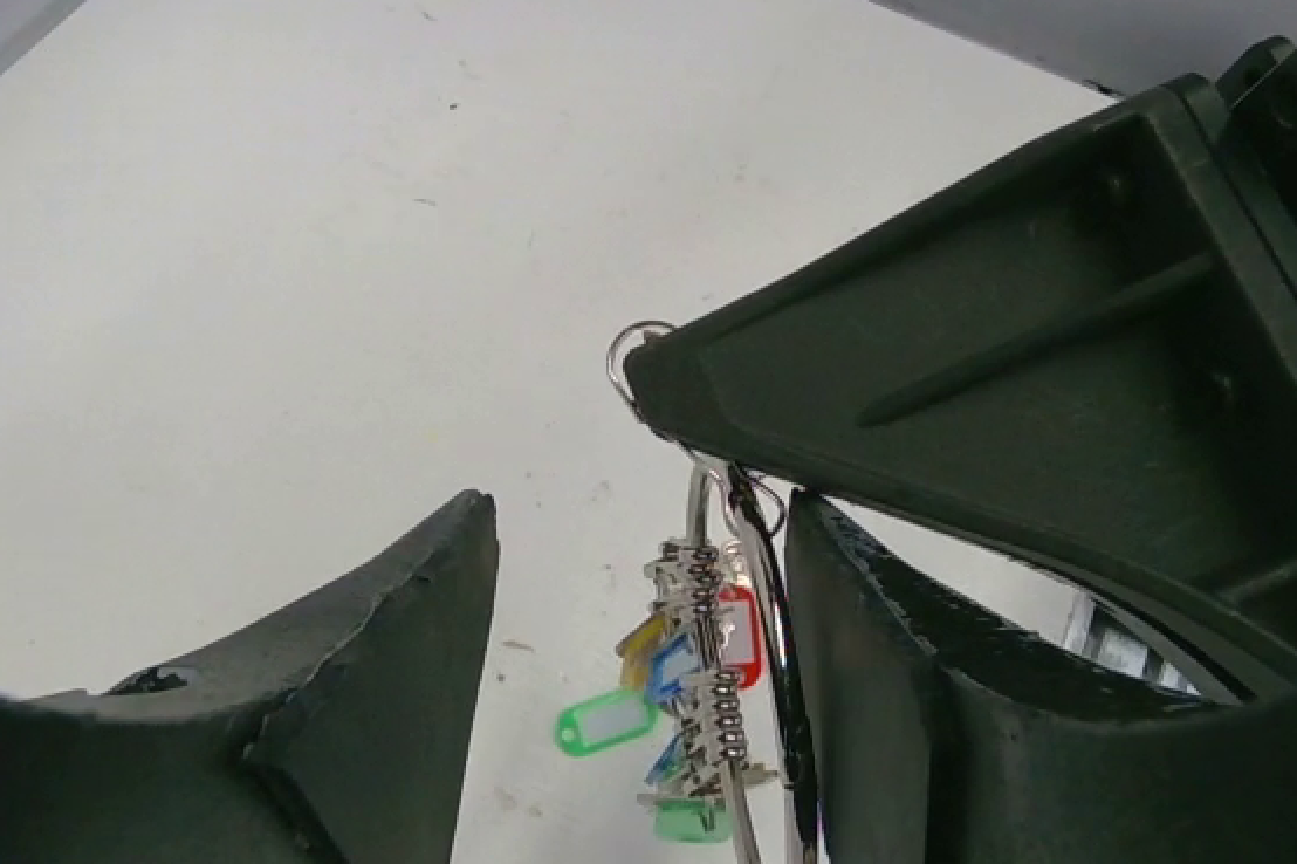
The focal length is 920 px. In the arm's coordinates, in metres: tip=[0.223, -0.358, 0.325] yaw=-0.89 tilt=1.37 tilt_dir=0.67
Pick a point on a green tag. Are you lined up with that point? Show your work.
Green tag: pixel (609, 720)
Where the gripper would land, going straight down: (615, 747)
Gap right in the picture ≈ -0.003 m
Gap up in the picture ≈ 0.011 m
Picture right, in the arm's axes = (cos(yaw), sin(yaw)) = (cos(-0.89), sin(-0.89)) = (0.629, -0.777)
Picture up, in the arm's axes = (-sin(yaw), cos(yaw)) = (0.777, 0.629)
Move = gap right · picture right + gap up · picture up = -0.003 · (0.629, -0.777) + 0.011 · (0.777, 0.629) = (0.007, 0.009) m
New position = tip + move = (0.223, -0.358) + (0.007, 0.009) = (0.230, -0.349) m
Length of the move = √(0.007² + 0.009²) = 0.011 m
Lined up (within 0.02 m)? 0.011 < 0.02, so yes
